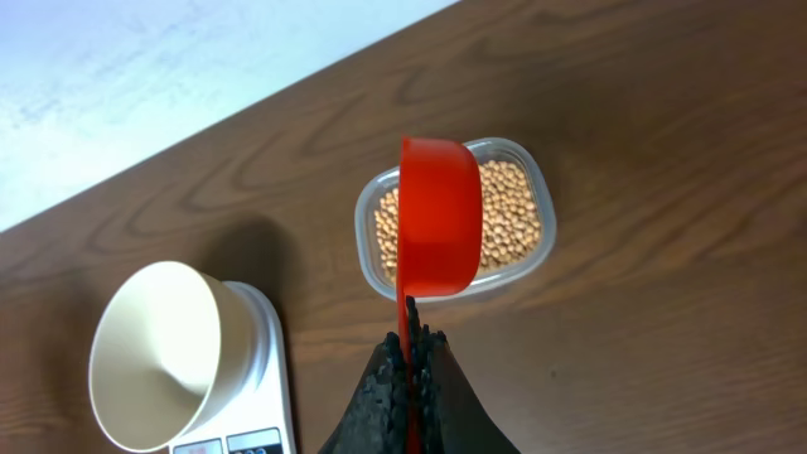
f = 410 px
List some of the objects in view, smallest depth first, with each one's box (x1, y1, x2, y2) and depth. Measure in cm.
- clear container: [354, 137, 556, 303], 33.9 cm
- white kitchen scale: [169, 281, 296, 454], 40.5 cm
- white bowl: [88, 261, 257, 453], 44.3 cm

